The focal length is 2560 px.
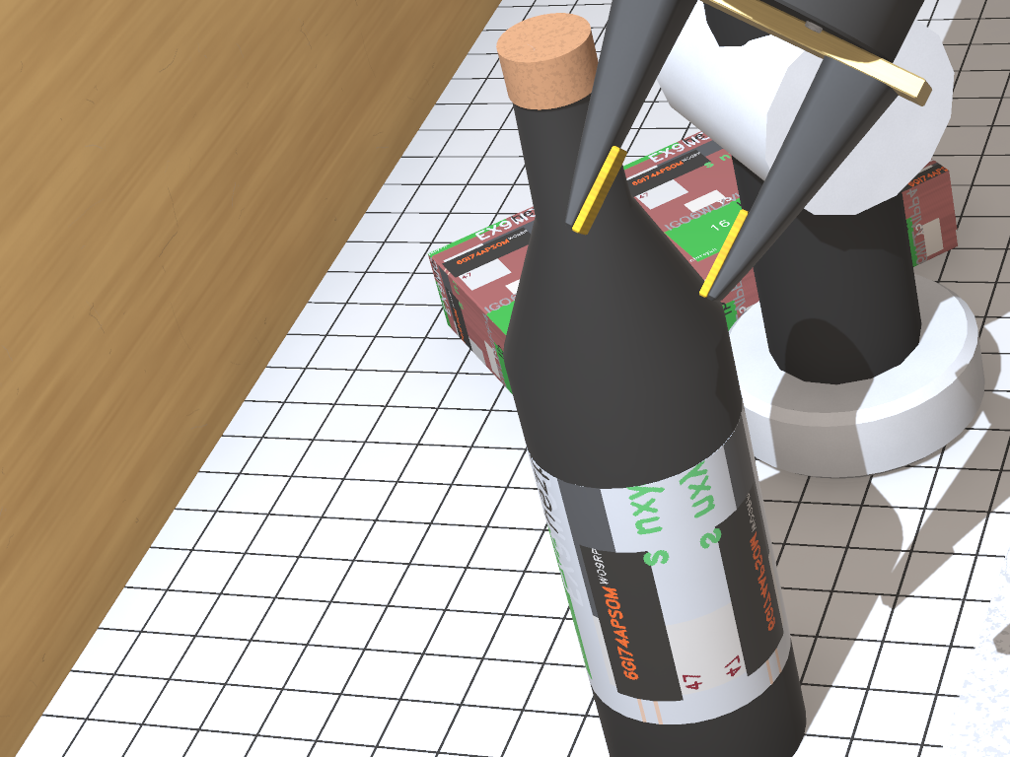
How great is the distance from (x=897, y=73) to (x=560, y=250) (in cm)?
15.4

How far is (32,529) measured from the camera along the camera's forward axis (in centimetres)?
104.7

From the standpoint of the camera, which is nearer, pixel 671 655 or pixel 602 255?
pixel 602 255

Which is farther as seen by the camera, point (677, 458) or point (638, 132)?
point (638, 132)

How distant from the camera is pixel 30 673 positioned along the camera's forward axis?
1.049 meters

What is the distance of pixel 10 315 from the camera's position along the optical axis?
3.372 ft

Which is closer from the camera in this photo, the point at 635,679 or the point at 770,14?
the point at 770,14

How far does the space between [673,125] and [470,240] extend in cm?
17.7

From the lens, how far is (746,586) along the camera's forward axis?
0.893m

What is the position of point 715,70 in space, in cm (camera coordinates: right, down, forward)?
(8.1, -11.9, 99.0)

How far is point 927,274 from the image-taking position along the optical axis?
117.3 centimetres

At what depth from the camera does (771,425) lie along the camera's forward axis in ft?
3.489

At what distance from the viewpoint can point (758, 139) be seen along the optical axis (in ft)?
3.178

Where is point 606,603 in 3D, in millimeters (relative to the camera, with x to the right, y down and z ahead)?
(35, 78, 890)

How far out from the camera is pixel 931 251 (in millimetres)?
1180

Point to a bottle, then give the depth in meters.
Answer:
(640,448), 0.843 meters

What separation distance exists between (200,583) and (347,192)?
0.275m

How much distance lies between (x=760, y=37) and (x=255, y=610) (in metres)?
0.324
